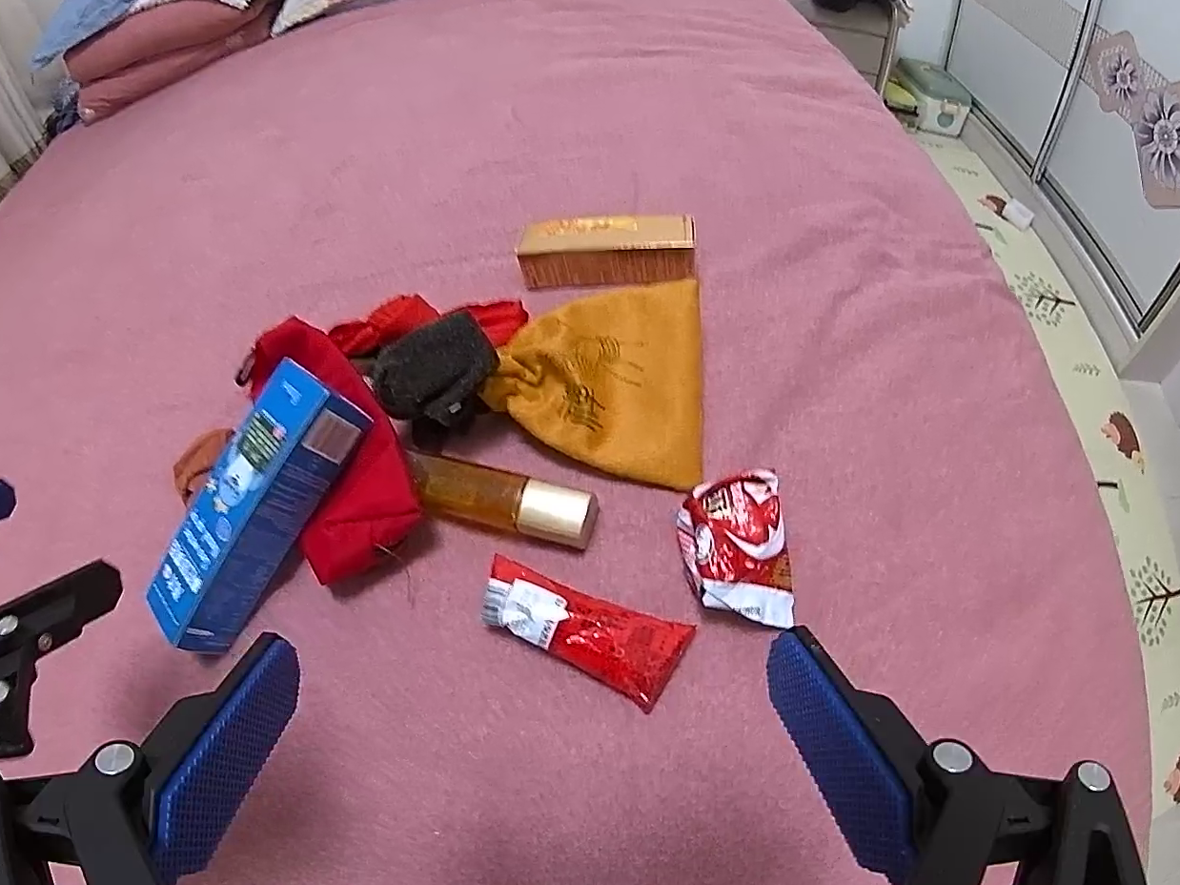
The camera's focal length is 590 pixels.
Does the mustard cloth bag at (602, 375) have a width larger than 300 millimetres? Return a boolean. false
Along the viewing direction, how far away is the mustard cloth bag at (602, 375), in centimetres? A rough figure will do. 33 centimetres
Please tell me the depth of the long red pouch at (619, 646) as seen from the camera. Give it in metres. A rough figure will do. 0.26 metres
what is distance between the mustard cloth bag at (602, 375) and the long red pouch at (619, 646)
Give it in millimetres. 150 millimetres
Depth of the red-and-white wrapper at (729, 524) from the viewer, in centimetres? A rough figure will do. 27 centimetres
